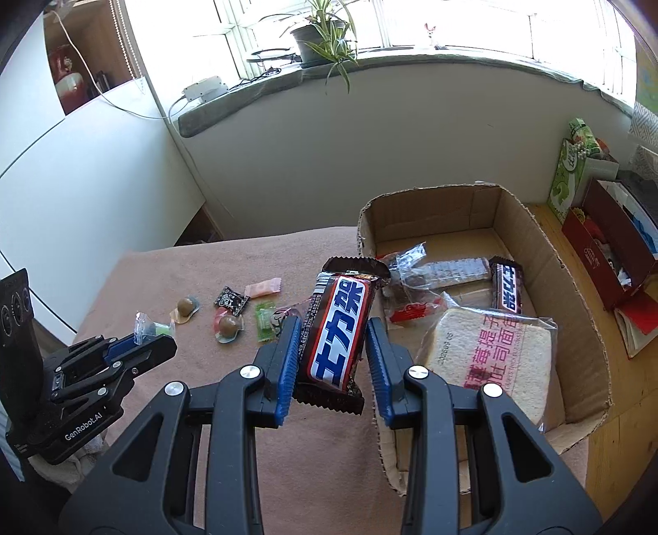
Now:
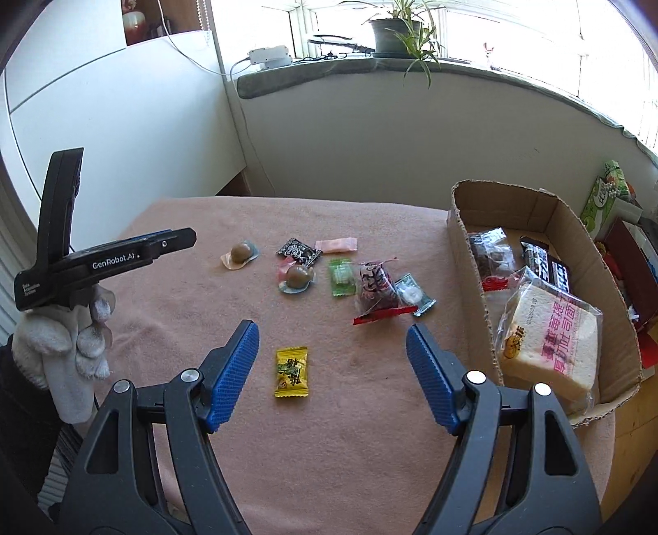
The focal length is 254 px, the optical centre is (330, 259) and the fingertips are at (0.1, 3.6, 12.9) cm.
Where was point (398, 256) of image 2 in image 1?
[319, 291]
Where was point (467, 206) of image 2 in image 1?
[390, 221]
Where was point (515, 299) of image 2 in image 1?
[432, 332]
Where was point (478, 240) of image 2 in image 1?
[393, 266]
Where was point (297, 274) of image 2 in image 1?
[226, 325]
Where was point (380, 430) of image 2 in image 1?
[300, 466]
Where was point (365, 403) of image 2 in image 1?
[287, 441]
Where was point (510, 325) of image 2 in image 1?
[426, 363]
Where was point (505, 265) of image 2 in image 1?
[426, 288]
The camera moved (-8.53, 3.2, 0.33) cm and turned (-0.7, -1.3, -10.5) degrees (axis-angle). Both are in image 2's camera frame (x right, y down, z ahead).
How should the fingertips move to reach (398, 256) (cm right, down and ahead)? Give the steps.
Match in image 1: (319, 291)
Lens distortion: small
Corrected for the turn = (319, 291) rotated by (0.7, 1.3, 10.5) degrees = (319, 286)
Disparity in x = 319 − 398 = -79 px
Pixels from centre = 319 − 330 = -11 px
Depth = (focal length × move right − pixels from centre × move ahead) ÷ disparity = (254 × (-8.53) − (-11) × 0.33) ÷ (-79) = (-2166.62 − (-3.63)) ÷ (-79) = -2162.99 ÷ (-79) = 27.4 cm
Right of the camera ≈ 7.6 cm
Down from the camera ≈ -0.4 cm
From the fingertips = (right, down, depth) − fingertips = (7.6, -0.4, 27.4) − (0.1, 3.6, 12.9) = (7.5, -4.0, 14.5) cm
Between the fingers? no
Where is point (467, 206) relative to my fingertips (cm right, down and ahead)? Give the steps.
Match in image 1: (390, 221)
Lens distortion: too large to triangulate
Depth ≈ 26.8 cm
Right of the camera ≈ 16.4 cm
Down from the camera ≈ -6.4 cm
From the fingertips = (right, down, depth) − fingertips = (16.4, -6.4, 26.8) − (0.1, 3.6, 12.9) = (16.3, -10.0, 13.9) cm
Between the fingers? no
